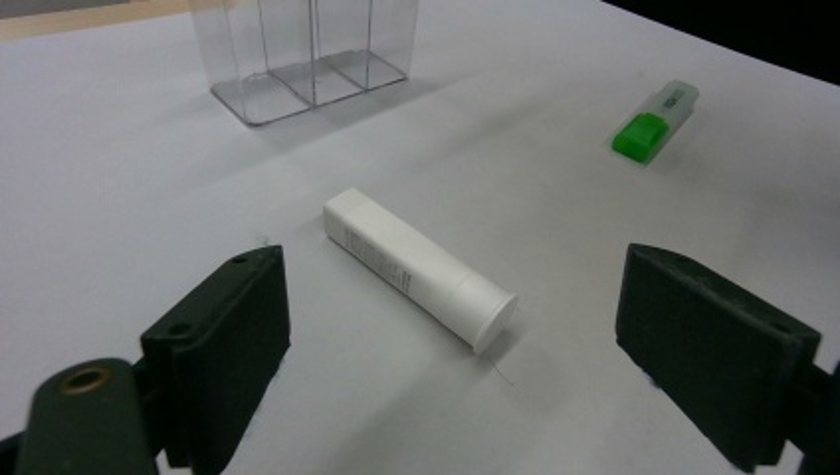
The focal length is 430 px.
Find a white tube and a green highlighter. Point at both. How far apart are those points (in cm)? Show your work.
White tube: at (468, 301), depth: about 15.6 cm
Green highlighter: at (666, 109), depth: about 30.1 cm
Gap across the image: about 19.4 cm
Depth gap = 30.1 - 15.6 = 14.5 cm
Straight-line distance = sqrt(gap across the image^2 + depth gap^2) = sqrt(19.4^2 + 14.5^2) = 24.2 cm
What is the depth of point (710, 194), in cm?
26.0
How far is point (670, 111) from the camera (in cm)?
30.1
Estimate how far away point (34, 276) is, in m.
0.16
